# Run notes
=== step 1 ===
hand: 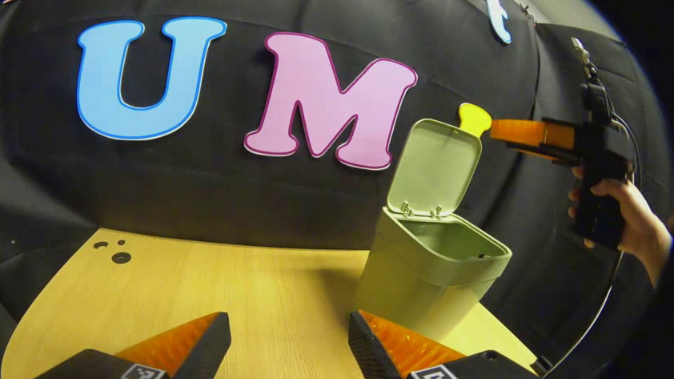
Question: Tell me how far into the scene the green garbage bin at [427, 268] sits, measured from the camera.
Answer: approx. 320 millimetres

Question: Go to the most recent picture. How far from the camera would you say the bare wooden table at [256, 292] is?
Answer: approx. 496 millimetres

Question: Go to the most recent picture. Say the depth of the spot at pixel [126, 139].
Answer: approx. 362 millimetres

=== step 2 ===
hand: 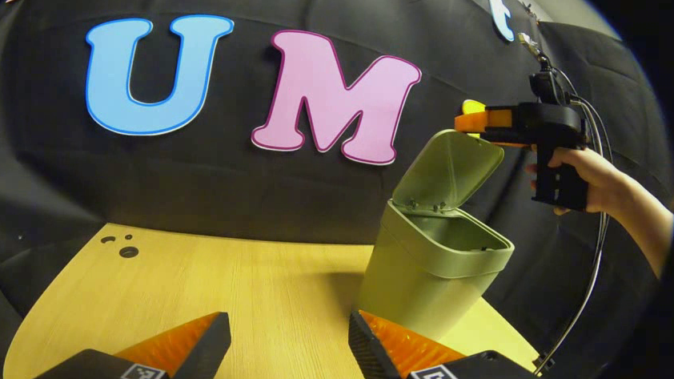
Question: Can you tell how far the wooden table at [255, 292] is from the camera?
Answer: approx. 480 millimetres

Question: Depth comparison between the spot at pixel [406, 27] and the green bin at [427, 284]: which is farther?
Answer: the spot at pixel [406, 27]

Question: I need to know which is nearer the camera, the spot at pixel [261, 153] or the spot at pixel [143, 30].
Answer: the spot at pixel [143, 30]

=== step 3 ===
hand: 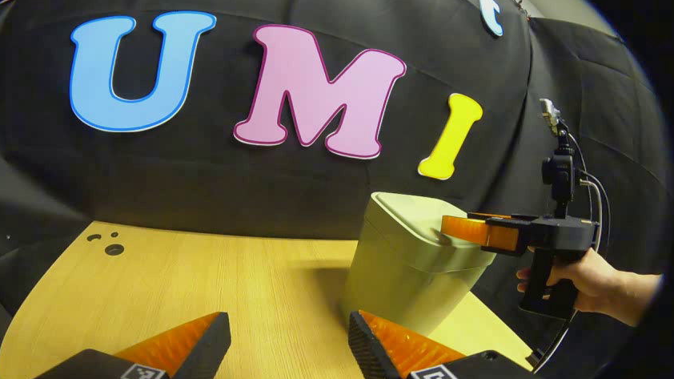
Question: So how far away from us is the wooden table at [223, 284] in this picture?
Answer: approx. 469 millimetres

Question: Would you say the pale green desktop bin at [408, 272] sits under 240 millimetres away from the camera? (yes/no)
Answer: no

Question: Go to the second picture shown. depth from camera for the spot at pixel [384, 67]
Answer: approx. 474 millimetres

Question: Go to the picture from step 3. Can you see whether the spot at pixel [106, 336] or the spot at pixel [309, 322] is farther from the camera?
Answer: the spot at pixel [309, 322]

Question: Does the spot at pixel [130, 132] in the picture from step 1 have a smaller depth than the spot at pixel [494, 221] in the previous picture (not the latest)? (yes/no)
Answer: yes

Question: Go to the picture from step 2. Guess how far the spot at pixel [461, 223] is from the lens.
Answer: approx. 502 millimetres

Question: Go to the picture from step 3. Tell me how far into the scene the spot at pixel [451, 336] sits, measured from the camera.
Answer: approx. 458 millimetres

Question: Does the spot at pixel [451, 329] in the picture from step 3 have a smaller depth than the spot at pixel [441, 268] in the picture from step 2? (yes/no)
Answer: no

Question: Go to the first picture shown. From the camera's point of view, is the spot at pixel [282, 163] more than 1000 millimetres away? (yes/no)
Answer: no

